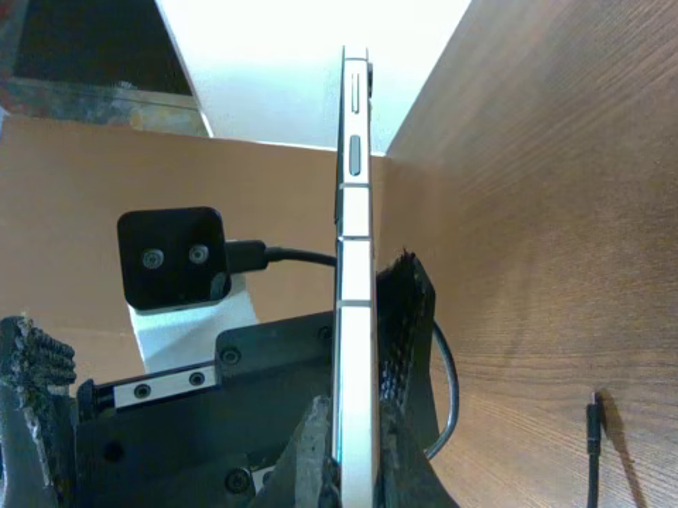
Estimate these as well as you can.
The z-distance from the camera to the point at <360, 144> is 11 centimeters.
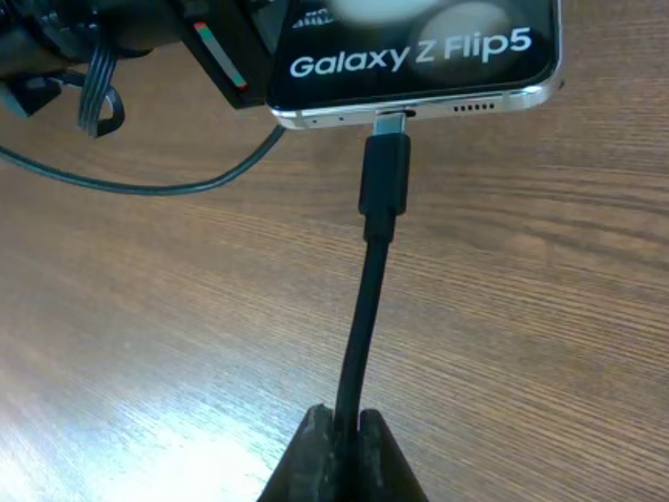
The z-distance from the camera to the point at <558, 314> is 22 centimeters.
